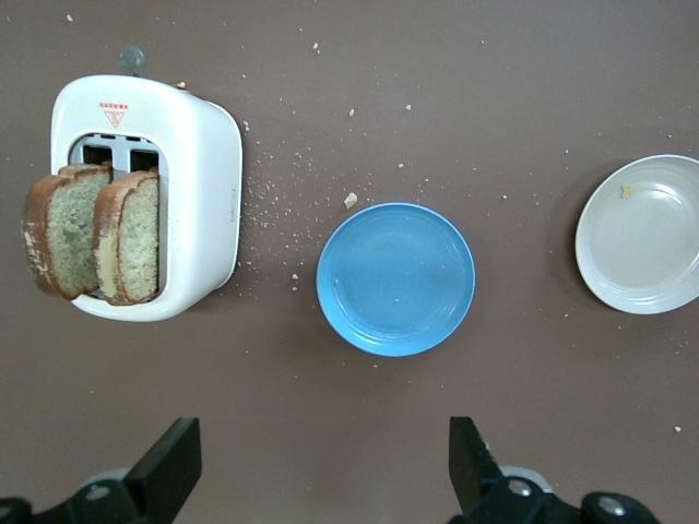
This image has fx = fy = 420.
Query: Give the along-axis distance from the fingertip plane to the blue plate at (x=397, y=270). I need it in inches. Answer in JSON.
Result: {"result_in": 15.1}
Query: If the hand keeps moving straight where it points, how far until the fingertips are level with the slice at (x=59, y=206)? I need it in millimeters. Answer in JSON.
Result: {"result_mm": 165}
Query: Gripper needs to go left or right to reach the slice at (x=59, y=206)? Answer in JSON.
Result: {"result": "left"}
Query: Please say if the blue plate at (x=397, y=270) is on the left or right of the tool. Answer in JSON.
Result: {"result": "right"}
